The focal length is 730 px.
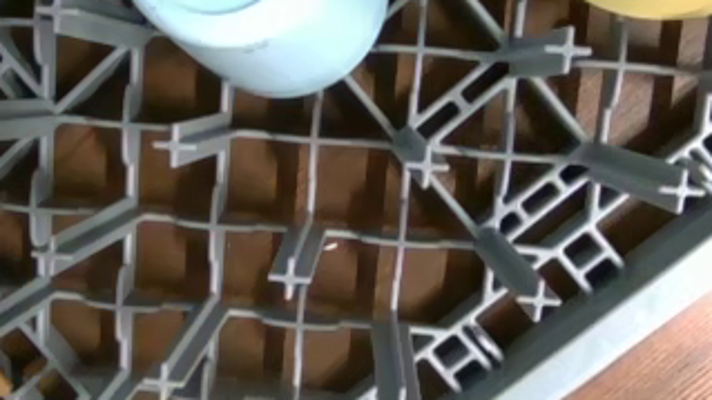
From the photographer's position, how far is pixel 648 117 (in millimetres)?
300

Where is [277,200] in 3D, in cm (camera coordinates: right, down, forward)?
(-3.4, 0.0, 30.9)

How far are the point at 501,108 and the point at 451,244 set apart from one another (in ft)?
0.189

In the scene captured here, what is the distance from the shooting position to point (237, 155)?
30.4cm

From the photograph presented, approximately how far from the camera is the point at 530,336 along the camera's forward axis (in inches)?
12.04

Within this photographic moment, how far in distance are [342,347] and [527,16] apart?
0.156 meters

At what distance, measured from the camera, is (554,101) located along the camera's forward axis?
0.285 m

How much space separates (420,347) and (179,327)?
0.104 metres

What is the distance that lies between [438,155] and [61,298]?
0.171m

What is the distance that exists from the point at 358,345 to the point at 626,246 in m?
0.118

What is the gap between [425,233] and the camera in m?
0.304

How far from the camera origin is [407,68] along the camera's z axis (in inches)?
11.38

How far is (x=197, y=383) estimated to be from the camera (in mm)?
312

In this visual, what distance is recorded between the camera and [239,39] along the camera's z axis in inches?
6.97

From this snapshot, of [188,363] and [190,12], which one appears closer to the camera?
[190,12]

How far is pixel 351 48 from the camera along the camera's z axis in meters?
0.237

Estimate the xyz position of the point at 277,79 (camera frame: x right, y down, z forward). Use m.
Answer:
(-0.025, -0.038, 0.228)

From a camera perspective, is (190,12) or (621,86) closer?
(190,12)

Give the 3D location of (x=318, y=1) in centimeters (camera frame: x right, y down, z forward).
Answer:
(-1.0, -5.0, 18.0)

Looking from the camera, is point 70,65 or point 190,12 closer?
point 190,12

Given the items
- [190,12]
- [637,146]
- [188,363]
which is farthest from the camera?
[637,146]

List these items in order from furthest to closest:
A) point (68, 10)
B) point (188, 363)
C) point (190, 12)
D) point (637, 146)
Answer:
point (637, 146) > point (188, 363) > point (68, 10) > point (190, 12)
